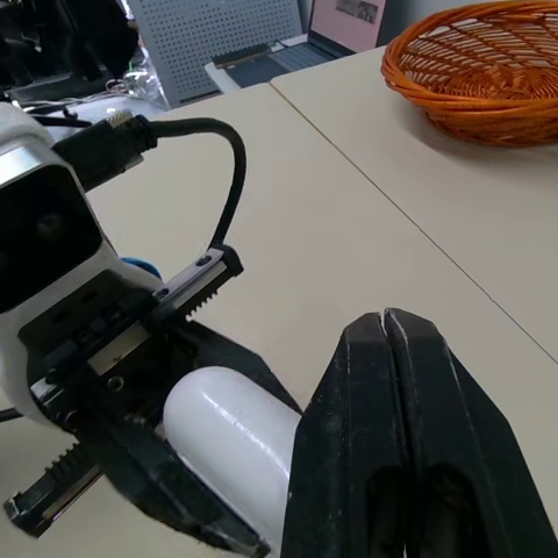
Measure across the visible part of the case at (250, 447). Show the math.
True size ~ 2.3 cm
Edges: (209, 487), (290, 409)
Size in pixels = sqrt((290 - 209)**2 + (487 - 409)**2) = 112 px
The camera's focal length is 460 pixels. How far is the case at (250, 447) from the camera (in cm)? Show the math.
Depth = focal length * true size / size in pixels = 460 * 2.3 / 112 = 9.4 cm
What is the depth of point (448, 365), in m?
0.072
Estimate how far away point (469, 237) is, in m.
0.375
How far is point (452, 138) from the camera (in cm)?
47.9
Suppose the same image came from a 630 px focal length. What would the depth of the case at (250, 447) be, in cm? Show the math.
Depth = focal length * true size / size in pixels = 630 * 2.3 / 112 = 12.9 cm
